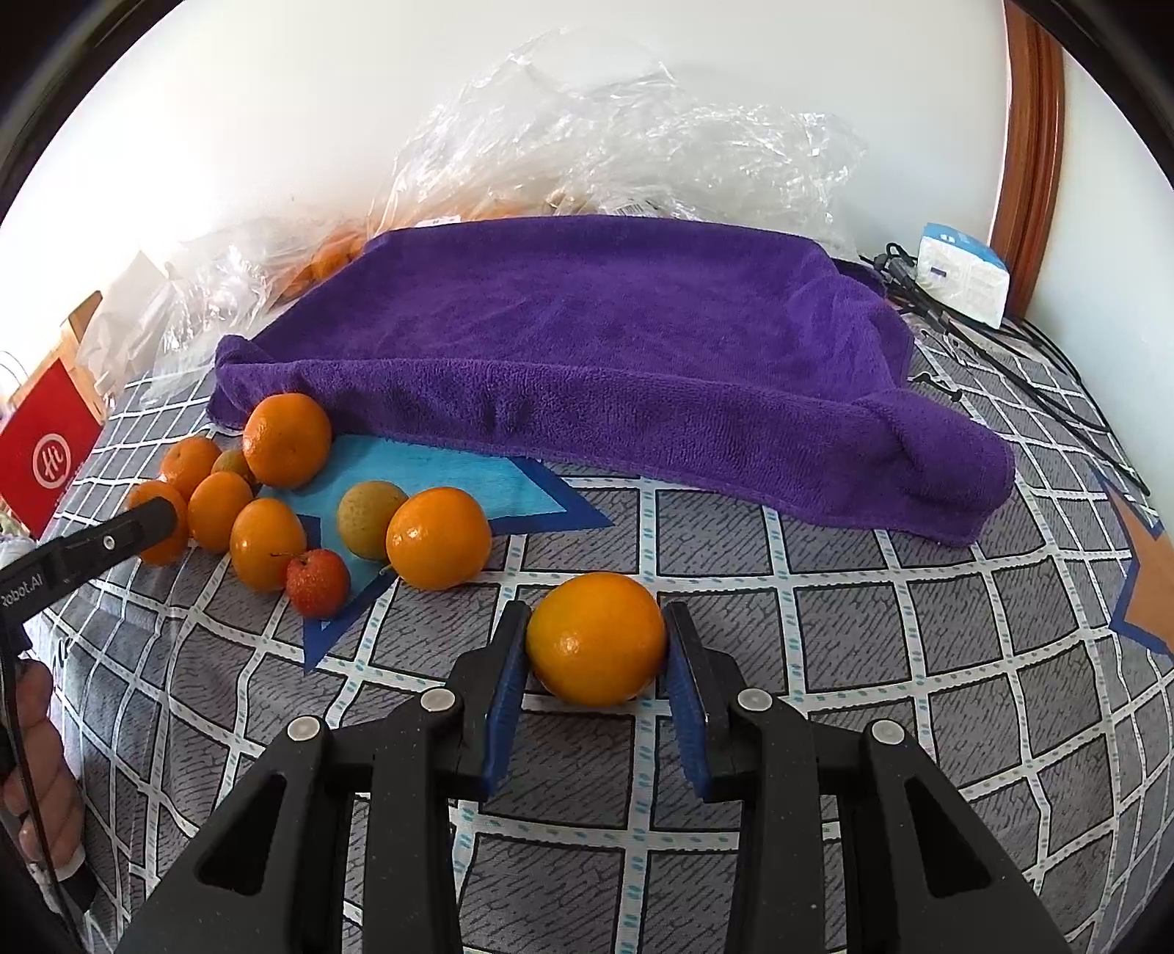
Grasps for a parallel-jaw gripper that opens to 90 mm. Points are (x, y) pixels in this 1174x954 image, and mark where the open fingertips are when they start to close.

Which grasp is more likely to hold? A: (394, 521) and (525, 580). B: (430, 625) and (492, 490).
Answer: B

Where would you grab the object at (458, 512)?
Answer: [[418, 652], [465, 466]]

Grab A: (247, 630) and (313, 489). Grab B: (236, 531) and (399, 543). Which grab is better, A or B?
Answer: A

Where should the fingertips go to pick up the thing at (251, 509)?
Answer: [[269, 654], [310, 489]]

